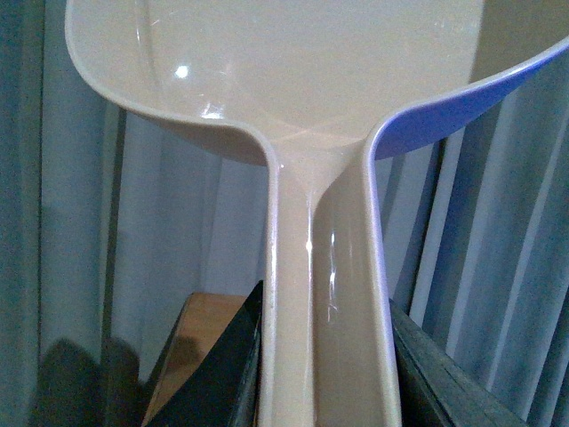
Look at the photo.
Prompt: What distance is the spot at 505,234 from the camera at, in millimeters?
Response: 779 millimeters or so.

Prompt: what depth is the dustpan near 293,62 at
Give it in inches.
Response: Somewhere near 7.2 inches.

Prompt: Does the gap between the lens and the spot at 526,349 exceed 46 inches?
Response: No

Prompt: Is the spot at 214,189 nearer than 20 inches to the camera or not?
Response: No

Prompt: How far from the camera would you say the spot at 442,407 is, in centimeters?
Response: That's 6.2 centimeters.

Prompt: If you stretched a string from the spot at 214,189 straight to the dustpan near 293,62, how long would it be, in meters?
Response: roughly 0.577 meters

